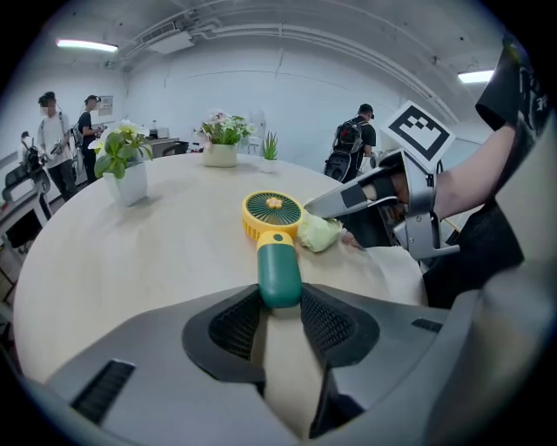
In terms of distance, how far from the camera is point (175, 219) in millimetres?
168

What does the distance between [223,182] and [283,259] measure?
277mm

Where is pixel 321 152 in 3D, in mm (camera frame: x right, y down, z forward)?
(860, -1375, 2348)

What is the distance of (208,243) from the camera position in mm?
148

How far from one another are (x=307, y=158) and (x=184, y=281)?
2773 mm

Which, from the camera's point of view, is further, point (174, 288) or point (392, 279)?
point (392, 279)

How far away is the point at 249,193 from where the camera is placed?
0.914 feet

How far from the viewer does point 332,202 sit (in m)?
0.14

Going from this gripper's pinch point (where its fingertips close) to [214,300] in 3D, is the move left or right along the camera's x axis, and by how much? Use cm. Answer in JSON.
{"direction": "left", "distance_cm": 4.7}

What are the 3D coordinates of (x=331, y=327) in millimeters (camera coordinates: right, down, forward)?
(31, 62, 62)

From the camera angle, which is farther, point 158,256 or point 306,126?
point 306,126

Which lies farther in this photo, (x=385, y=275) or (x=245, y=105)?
(x=245, y=105)

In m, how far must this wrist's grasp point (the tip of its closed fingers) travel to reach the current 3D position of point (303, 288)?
0.02

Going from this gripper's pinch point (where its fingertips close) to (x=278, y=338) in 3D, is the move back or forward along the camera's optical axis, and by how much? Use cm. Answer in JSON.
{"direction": "back", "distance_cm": 2.6}

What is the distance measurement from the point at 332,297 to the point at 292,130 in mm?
2774

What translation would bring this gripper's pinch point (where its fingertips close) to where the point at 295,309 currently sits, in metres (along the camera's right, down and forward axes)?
(0.008, 0.026, -0.004)

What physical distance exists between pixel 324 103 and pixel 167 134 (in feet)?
11.51

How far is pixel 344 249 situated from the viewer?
18.4 centimetres

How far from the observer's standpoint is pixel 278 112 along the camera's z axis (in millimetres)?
2039

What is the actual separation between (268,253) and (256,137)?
2629 mm

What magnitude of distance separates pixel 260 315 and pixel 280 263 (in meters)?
0.05

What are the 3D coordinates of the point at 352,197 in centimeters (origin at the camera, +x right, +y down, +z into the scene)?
(7.9, -2.6, 12.6)

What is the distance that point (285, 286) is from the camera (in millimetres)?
96

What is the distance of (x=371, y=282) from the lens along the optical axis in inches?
5.53

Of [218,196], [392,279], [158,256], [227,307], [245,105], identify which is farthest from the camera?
[245,105]

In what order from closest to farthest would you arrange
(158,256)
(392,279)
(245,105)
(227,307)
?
(227,307)
(158,256)
(392,279)
(245,105)

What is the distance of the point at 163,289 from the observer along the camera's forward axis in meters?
0.09
